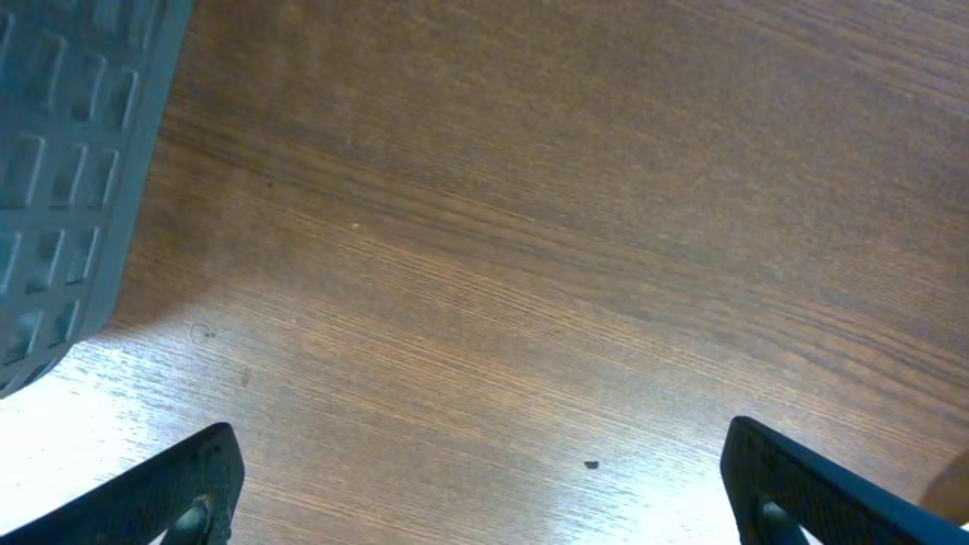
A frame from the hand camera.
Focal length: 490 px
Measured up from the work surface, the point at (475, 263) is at 0.0 centimetres.
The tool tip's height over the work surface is 18.9 centimetres.
